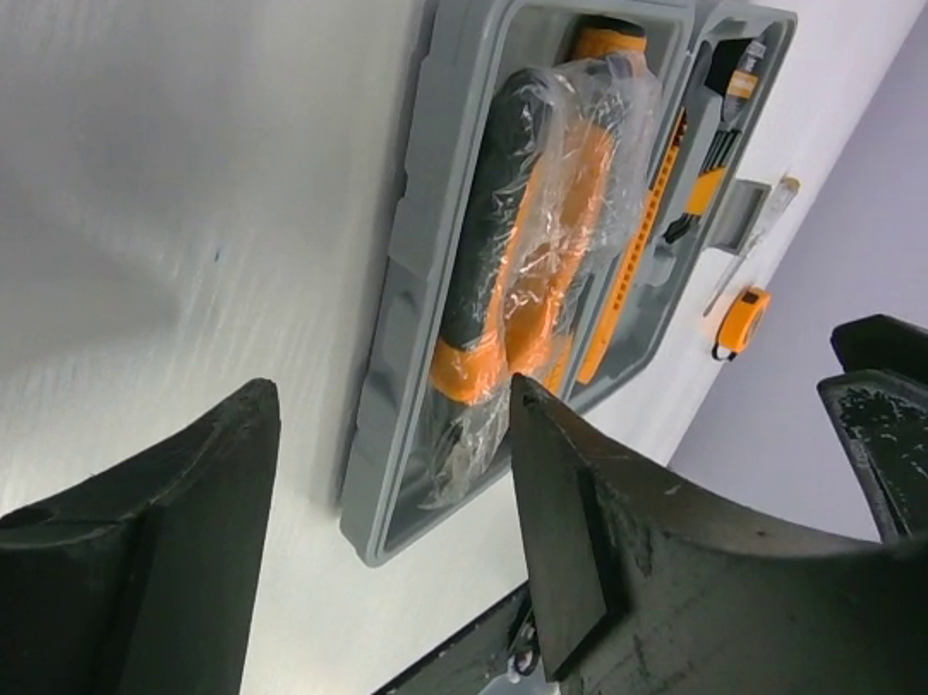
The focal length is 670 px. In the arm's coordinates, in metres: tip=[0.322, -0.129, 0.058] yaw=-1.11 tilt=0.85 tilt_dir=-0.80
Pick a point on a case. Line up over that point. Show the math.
Case: pixel (422, 187)
Spot straight below the gripper: (267, 313)
Error right in the picture ≈ 0.042 m
Error up in the picture ≈ 0.025 m
Picture right, in the arm's axes = (cos(yaw), sin(yaw)) = (cos(-1.11), sin(-1.11)) = (0.445, -0.896)
Picture up, in the arm's axes = (-sin(yaw), cos(yaw)) = (0.896, 0.445)
Move = error right × picture right + error up × picture up = 0.042 × (0.445, -0.896) + 0.025 × (0.896, 0.445) = (0.041, -0.027) m
New position = tip + move = (0.322, -0.129) + (0.041, -0.027) = (0.363, -0.156) m
Distance to move = √(0.041² + (-0.027)²) = 0.049 m
Lined up before moving (within 0.02 m)? 0.049 ≥ 0.02, so no
